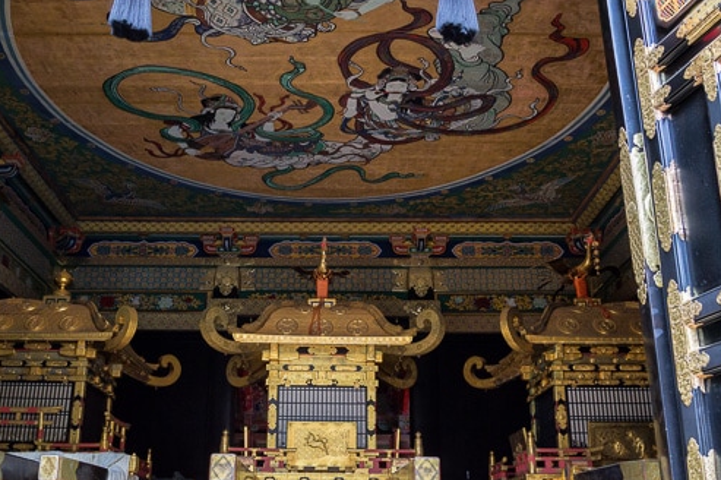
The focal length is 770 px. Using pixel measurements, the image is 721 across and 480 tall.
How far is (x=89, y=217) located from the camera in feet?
29.6

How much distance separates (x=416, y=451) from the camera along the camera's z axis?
537 cm

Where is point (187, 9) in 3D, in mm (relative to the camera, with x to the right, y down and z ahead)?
(-1223, -1627, 5463)

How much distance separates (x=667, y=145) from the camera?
3404 mm

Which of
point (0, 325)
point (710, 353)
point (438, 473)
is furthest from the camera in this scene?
point (0, 325)

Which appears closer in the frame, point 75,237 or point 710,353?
point 710,353

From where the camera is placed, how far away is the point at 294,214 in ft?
29.8

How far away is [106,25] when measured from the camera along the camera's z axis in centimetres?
559

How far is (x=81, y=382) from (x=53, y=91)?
2463mm

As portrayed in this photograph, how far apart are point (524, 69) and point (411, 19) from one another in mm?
1183

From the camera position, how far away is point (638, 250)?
11.6 ft

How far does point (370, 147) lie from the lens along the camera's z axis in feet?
24.8

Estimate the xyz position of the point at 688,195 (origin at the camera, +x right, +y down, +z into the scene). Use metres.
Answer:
(1.35, -0.18, 3.27)

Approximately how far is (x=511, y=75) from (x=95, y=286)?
5.38 metres

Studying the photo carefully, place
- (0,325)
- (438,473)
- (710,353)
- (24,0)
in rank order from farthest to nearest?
(0,325), (24,0), (438,473), (710,353)

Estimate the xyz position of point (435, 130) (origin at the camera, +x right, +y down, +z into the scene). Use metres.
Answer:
(0.69, -1.01, 7.27)

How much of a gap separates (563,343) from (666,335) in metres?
3.30

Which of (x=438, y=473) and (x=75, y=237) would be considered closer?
(x=438, y=473)

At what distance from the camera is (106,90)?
6.47 metres

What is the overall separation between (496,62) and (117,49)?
9.72ft

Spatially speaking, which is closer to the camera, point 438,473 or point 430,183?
point 438,473

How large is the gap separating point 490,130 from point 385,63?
61.2 inches

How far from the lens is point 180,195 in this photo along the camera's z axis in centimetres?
849
